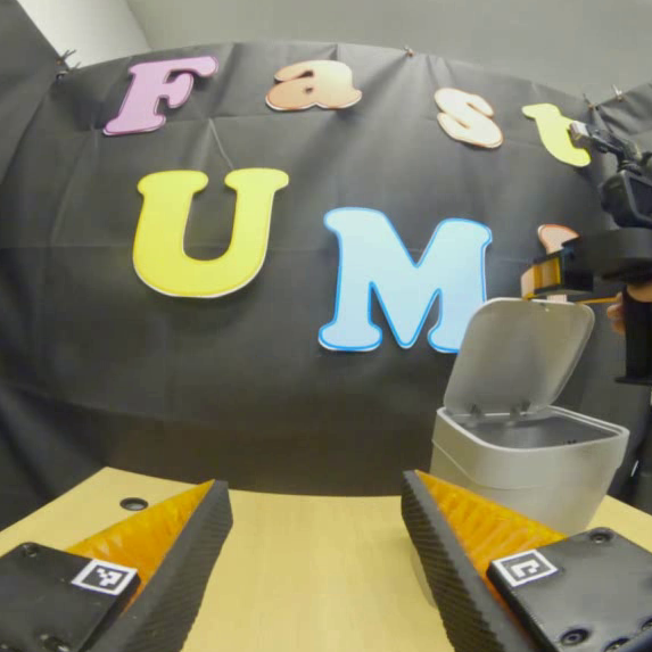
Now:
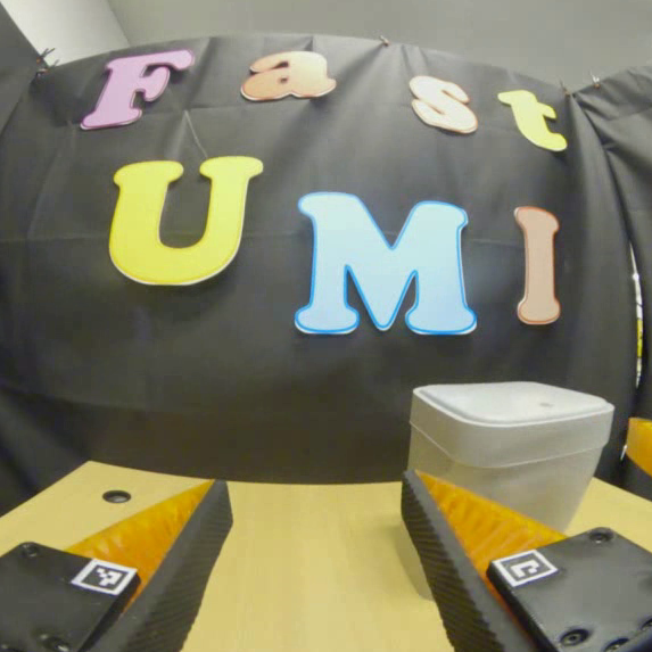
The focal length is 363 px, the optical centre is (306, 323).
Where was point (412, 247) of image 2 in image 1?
[436, 265]
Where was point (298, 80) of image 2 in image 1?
[323, 90]
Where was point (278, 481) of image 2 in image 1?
[294, 493]
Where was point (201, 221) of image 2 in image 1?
[227, 233]
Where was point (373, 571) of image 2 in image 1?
[386, 585]
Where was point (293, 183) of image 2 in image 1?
[318, 197]
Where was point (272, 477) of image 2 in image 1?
[288, 488]
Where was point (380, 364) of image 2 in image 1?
[401, 382]
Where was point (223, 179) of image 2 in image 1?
[249, 191]
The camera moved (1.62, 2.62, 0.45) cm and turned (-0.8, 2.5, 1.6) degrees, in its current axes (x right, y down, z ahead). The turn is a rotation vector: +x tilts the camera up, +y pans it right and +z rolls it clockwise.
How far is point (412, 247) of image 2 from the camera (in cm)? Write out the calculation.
In image 1: (436, 265)
Lens distortion: too large to triangulate
Depth by eye ≈ 78.7 cm
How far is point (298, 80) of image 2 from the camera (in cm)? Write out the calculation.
In image 1: (323, 90)
Lens distortion: too large to triangulate
Depth by eye ≈ 82.9 cm
